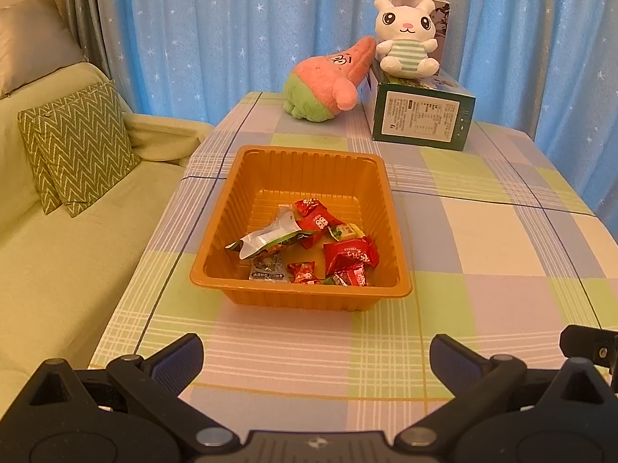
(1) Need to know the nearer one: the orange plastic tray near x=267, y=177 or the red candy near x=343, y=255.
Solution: The red candy is closer.
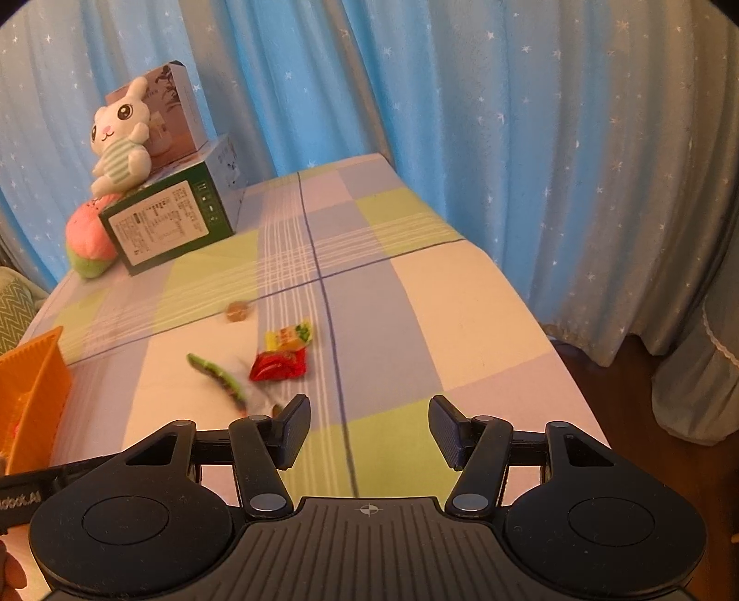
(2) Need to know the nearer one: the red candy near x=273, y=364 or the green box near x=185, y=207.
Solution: The red candy is closer.
